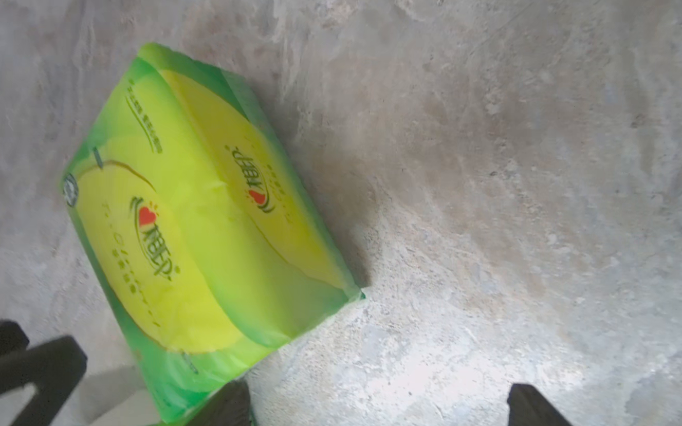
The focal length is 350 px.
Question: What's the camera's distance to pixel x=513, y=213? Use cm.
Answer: Its depth is about 14.9 cm.

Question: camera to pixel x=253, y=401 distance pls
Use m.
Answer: Its depth is about 0.240 m.

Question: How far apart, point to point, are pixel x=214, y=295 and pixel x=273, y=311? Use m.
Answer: About 0.029 m, straight-line.

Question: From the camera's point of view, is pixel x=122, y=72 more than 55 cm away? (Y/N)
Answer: N

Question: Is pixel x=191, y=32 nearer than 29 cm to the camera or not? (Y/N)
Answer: Y

